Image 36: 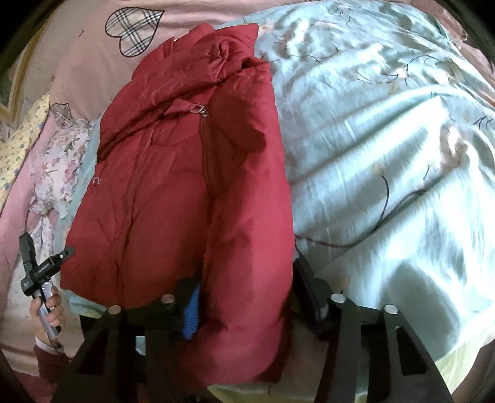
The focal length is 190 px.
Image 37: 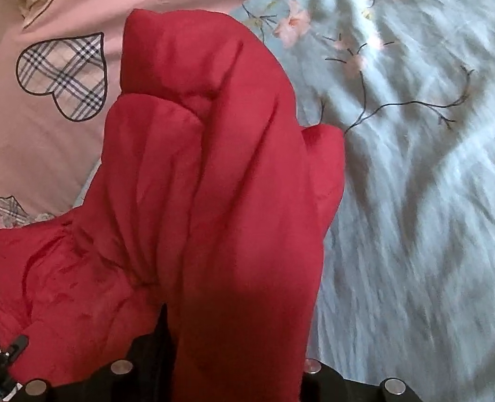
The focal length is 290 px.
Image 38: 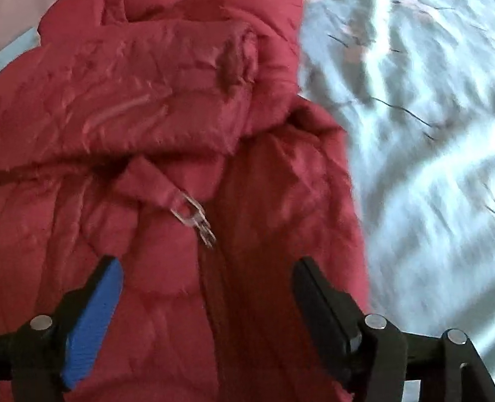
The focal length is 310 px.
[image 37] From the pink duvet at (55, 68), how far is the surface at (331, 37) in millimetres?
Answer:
459mm
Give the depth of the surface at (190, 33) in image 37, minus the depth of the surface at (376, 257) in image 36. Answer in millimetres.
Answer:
29mm
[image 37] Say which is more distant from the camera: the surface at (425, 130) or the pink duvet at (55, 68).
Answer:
The pink duvet at (55, 68)
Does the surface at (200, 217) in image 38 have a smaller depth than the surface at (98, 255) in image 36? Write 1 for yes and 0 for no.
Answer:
1
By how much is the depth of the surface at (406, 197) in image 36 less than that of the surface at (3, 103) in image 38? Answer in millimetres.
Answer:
164mm
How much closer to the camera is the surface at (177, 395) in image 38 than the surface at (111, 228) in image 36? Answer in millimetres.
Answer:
107mm
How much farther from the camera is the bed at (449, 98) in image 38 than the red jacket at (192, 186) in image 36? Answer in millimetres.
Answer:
57mm
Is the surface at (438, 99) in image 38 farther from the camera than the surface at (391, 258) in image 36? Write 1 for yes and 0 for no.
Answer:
1
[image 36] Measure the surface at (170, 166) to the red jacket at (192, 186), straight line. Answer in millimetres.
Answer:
64mm
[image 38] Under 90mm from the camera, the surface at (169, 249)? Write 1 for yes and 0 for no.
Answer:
0
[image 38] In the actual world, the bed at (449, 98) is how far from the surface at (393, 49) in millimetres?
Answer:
76mm
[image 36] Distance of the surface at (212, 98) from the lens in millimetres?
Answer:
220mm
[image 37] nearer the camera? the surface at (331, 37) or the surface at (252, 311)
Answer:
The surface at (252, 311)
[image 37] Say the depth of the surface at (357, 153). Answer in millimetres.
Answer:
206mm
